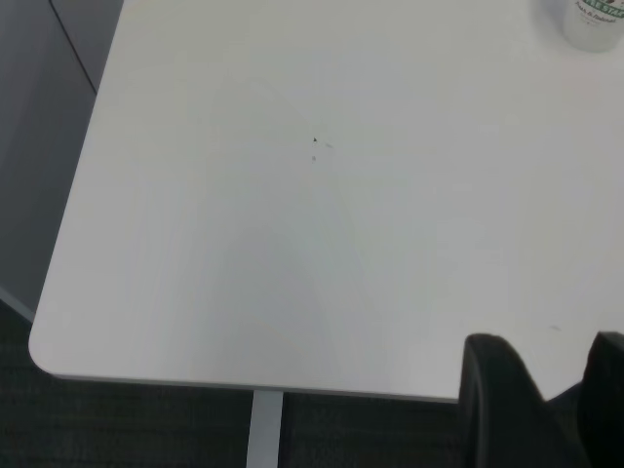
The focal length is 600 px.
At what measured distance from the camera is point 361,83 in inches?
23.38

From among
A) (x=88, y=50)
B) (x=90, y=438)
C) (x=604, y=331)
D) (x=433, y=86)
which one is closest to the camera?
(x=604, y=331)

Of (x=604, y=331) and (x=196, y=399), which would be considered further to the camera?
(x=196, y=399)

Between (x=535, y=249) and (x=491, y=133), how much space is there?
0.403 feet

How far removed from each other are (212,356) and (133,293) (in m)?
0.09

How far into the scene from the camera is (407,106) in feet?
1.91

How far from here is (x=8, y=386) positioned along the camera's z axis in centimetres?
133.9

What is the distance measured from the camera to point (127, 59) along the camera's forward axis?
610mm

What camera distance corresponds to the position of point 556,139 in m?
0.56

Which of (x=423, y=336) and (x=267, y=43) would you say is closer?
(x=423, y=336)

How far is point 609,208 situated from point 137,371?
0.42 meters

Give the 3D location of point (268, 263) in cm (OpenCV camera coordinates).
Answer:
(-4.3, 1.9, 51.0)

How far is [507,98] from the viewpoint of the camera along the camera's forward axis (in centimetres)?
58.3

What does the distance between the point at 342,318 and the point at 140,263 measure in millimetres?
179

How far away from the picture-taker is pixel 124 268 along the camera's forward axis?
0.51 meters

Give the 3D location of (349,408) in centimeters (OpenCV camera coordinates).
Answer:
(6.7, 36.4, 130.5)

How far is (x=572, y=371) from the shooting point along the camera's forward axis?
46.9cm
